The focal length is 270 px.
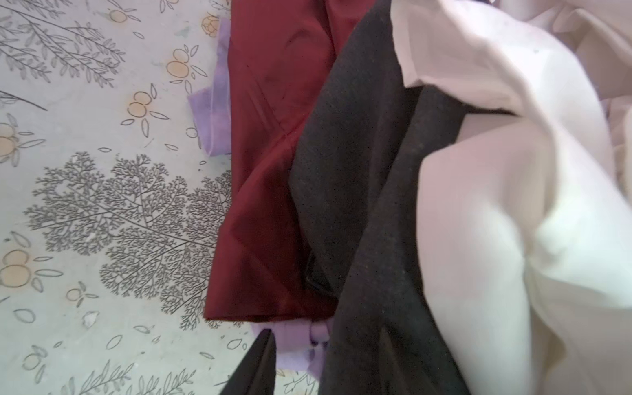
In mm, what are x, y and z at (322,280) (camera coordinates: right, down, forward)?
(4, 44, 156)

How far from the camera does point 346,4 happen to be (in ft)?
0.666

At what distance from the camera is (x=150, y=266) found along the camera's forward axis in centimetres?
15.8

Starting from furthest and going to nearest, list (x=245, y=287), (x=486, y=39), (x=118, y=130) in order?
(x=118, y=130) > (x=245, y=287) > (x=486, y=39)

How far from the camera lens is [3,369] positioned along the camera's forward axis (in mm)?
130

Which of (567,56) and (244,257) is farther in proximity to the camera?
(244,257)

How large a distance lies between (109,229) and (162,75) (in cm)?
9.4

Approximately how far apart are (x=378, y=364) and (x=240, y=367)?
0.138 ft

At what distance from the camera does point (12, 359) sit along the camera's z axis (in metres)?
0.132

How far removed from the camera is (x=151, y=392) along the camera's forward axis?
14.9 cm

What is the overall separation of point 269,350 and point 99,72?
0.585 ft

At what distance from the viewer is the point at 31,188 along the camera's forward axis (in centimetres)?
14.4

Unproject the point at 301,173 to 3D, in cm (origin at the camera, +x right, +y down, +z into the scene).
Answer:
(-0.7, -1.2, 14.4)

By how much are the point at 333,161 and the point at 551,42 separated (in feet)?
0.296

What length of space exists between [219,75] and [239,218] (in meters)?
0.104

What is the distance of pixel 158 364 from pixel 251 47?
17.5 cm

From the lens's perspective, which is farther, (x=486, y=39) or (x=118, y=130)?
(x=118, y=130)

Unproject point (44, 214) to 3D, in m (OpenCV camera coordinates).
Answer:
(-0.136, 0.008, 0.144)

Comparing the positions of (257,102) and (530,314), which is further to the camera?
(257,102)

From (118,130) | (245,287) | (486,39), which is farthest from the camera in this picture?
(118,130)

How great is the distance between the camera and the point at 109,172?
158 mm

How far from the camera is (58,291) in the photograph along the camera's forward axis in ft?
0.465

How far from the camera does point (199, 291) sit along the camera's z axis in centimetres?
16.6
